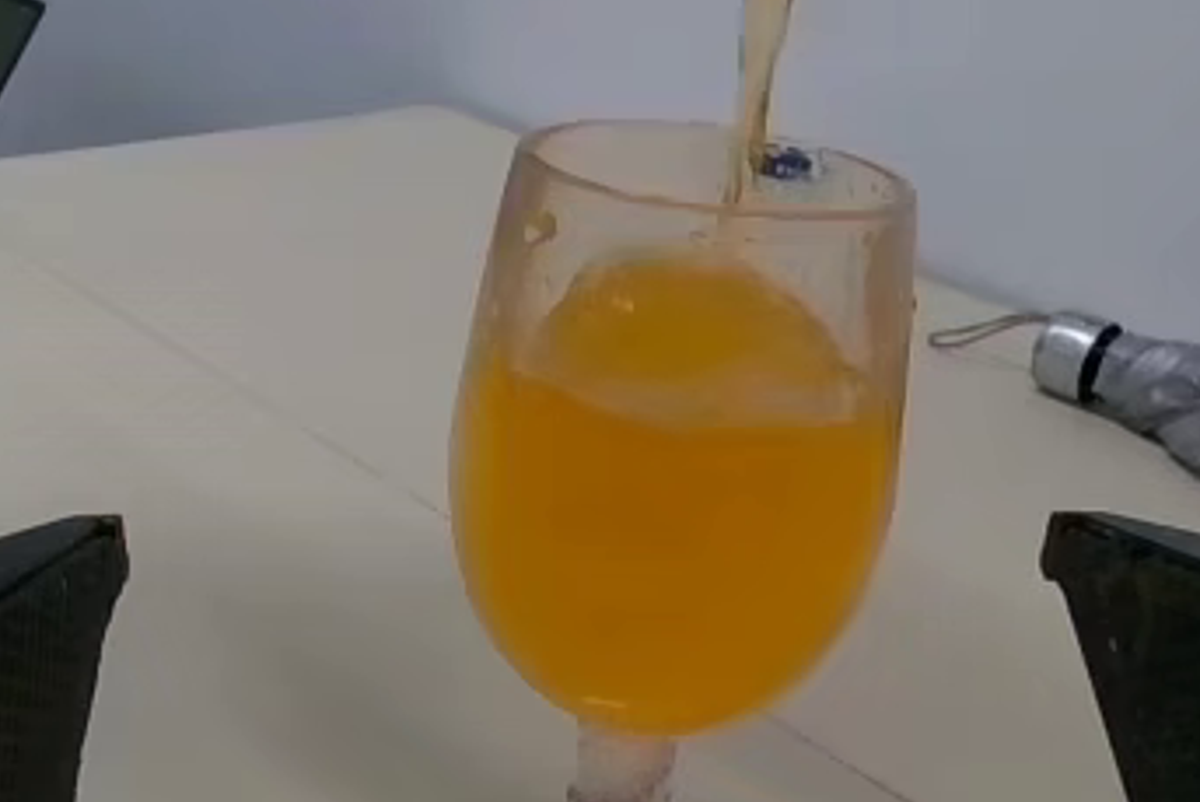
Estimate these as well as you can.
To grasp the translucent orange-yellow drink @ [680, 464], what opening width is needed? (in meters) The width across the translucent orange-yellow drink @ [680, 464] works out to 0.071 m.
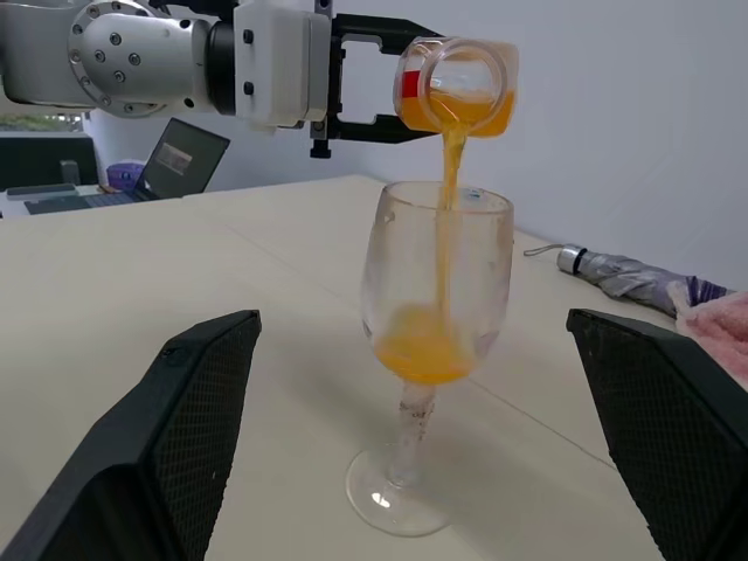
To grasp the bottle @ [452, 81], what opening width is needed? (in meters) The width across the bottle @ [452, 81] works out to 0.037 m.
